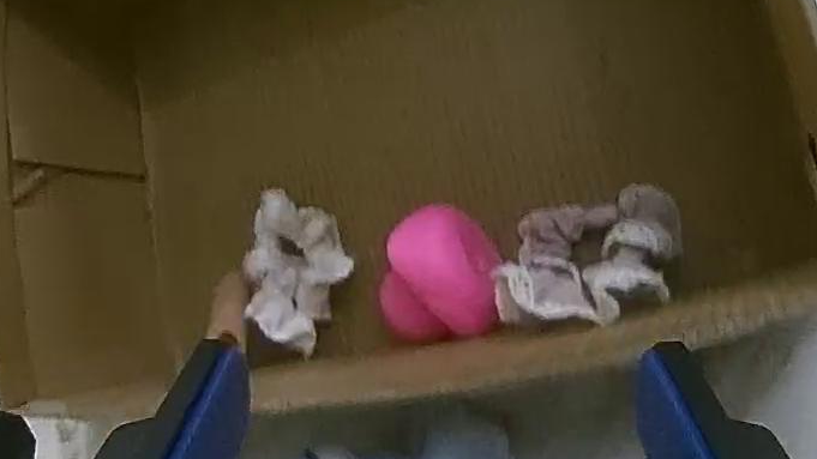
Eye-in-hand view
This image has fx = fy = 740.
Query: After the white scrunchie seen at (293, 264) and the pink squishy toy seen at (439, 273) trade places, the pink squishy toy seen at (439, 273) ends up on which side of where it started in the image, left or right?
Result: Left
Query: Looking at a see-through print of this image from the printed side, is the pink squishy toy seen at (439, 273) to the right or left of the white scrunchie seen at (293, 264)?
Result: Right
